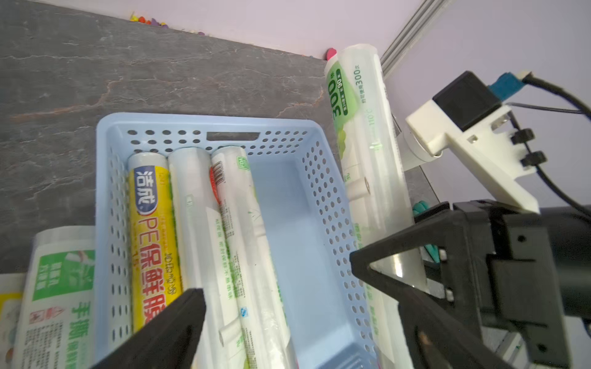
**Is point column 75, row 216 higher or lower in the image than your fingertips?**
higher

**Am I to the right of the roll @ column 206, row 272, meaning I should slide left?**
yep

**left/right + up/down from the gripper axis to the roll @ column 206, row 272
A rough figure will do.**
left: 0.09 m; down: 0.08 m

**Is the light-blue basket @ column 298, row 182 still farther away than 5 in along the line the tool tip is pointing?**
yep

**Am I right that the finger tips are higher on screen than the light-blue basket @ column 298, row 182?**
nope

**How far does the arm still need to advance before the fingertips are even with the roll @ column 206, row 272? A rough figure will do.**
0.09 m

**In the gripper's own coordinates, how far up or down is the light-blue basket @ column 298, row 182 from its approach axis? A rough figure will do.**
down: 0.07 m

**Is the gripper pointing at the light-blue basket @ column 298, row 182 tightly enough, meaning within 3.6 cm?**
nope

